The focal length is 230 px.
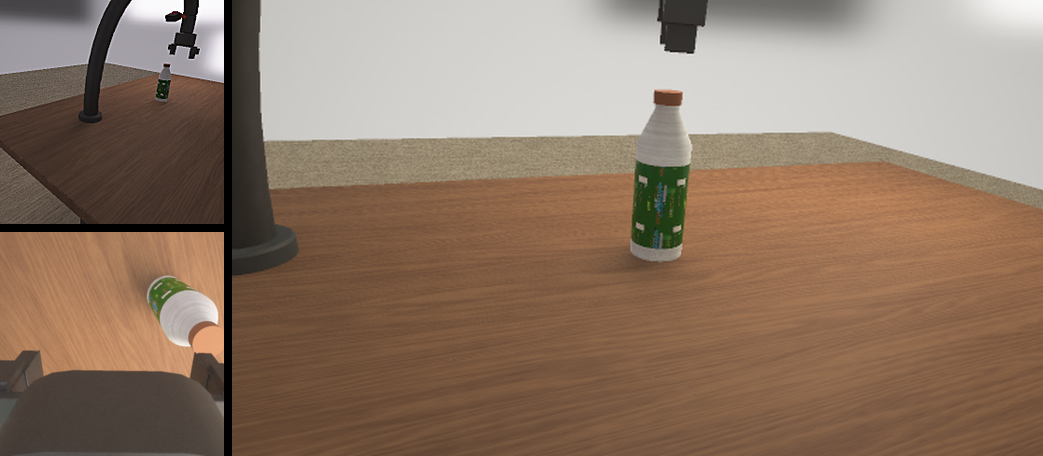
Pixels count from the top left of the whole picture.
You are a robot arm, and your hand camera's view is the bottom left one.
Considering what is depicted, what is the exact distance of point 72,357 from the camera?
0.407 m

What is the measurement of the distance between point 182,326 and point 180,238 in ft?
0.572

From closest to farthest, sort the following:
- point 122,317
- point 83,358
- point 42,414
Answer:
1. point 42,414
2. point 122,317
3. point 83,358

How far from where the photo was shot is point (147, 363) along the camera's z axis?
0.412 meters

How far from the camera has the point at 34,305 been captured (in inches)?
14.49

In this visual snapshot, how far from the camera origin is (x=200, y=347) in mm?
198

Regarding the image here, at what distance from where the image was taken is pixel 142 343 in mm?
396

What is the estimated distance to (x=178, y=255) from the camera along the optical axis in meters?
0.336

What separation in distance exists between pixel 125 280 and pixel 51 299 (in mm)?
120

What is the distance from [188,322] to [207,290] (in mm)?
175

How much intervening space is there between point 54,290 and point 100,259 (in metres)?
0.085

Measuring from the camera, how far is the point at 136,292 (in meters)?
0.359

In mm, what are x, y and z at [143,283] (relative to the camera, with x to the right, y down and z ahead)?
(48, -94, 353)

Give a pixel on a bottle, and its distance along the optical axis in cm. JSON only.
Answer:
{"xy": [186, 315], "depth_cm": 21.9}

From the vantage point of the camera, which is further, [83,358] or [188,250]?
[83,358]

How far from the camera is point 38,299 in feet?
1.194

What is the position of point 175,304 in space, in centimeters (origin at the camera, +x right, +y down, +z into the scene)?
(6.5, -4.0, 23.4)
